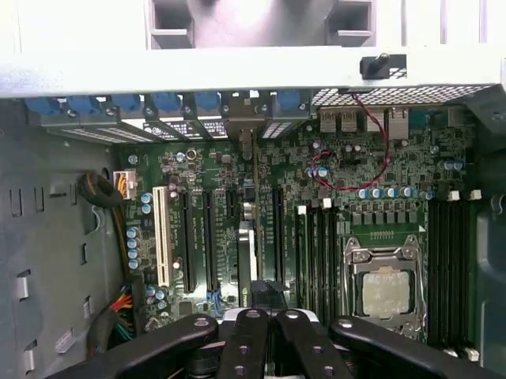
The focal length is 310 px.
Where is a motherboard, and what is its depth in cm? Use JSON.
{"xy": [345, 252], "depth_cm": 28.4}
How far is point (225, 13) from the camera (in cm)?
28.0
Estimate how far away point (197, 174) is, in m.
0.28
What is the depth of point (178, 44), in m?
0.27
